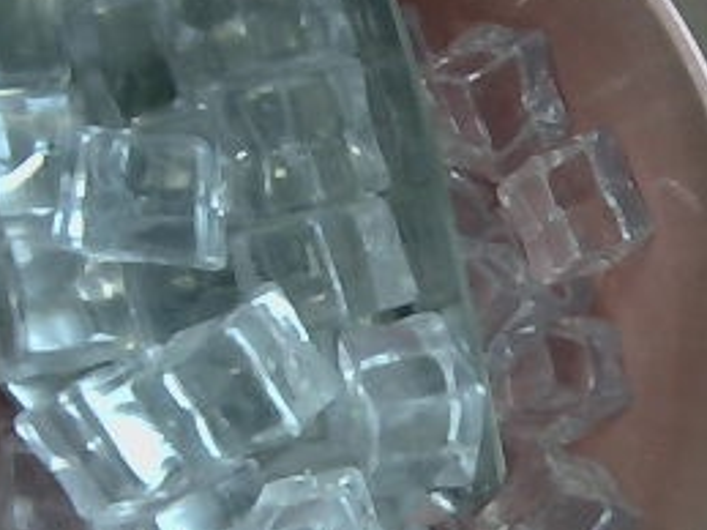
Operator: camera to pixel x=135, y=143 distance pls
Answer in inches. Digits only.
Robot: 8.7
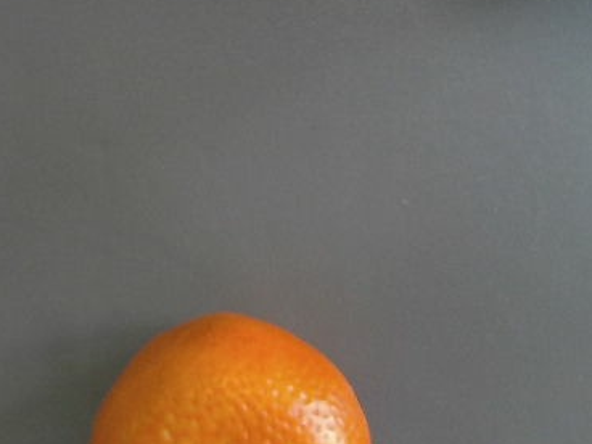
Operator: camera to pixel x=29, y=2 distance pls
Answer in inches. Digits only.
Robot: 8.9
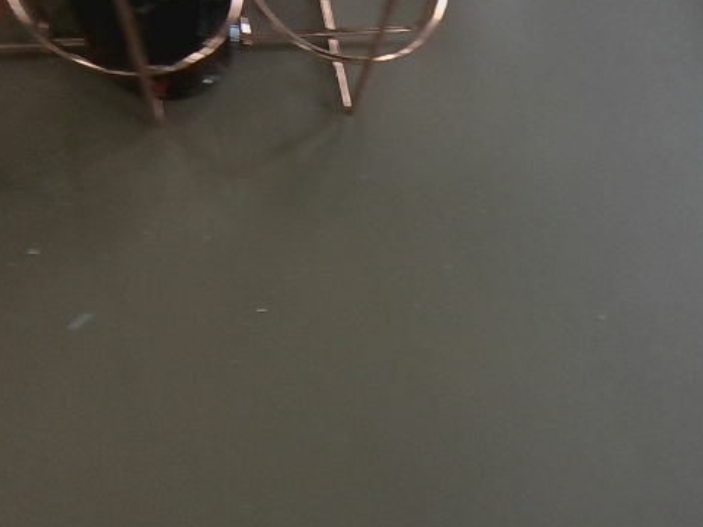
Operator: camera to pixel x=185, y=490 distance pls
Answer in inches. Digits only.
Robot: 12.4
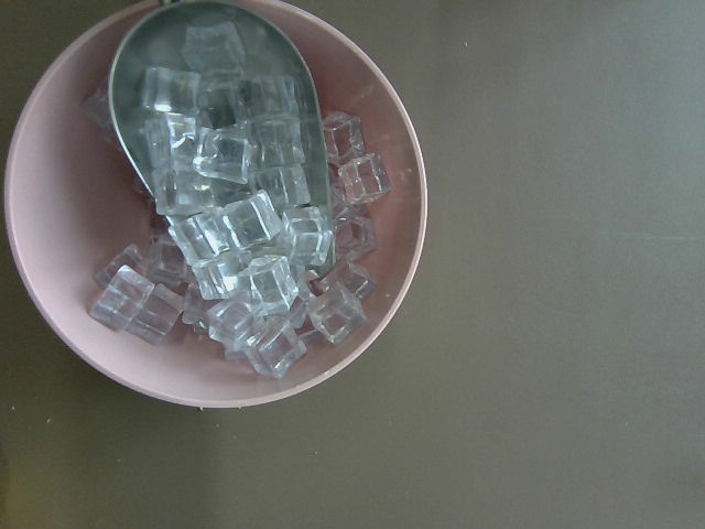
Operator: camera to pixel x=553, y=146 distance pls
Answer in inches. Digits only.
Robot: 14.1
